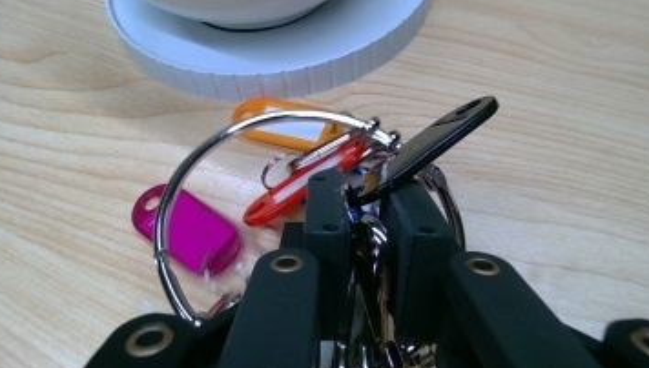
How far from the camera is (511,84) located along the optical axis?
6.73 inches

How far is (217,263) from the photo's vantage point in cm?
13.1

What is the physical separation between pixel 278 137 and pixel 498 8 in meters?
0.133

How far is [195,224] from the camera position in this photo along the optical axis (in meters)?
0.133

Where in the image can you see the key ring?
(219, 190)

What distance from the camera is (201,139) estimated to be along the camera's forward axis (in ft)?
0.541

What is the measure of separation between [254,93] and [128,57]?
0.245ft

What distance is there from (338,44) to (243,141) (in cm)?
5.8

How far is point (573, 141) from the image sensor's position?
154 millimetres

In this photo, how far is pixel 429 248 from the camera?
0.250 feet

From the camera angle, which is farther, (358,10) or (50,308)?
(358,10)

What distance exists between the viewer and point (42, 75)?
193 millimetres

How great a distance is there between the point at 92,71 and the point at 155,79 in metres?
0.035

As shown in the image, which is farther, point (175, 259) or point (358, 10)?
point (358, 10)

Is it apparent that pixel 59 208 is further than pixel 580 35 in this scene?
No

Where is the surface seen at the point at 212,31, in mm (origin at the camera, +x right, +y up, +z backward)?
(-51, 69, -180)

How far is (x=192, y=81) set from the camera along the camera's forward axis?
171 mm

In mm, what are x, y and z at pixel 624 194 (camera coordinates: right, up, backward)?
(109, -4, -141)
